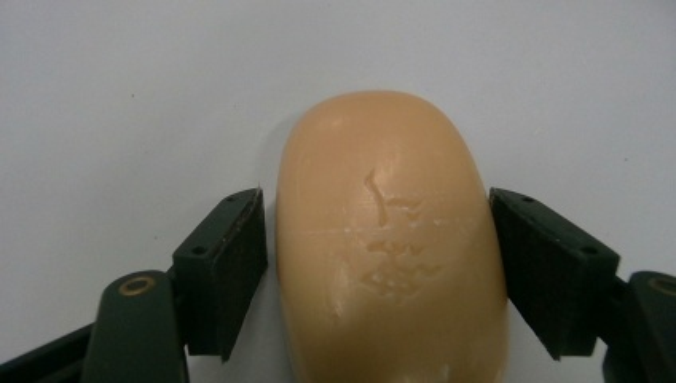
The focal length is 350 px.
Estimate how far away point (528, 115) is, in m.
0.12
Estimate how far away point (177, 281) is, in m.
0.07
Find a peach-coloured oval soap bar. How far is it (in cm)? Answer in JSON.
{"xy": [391, 267], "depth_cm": 7.4}
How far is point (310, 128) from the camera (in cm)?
8.8
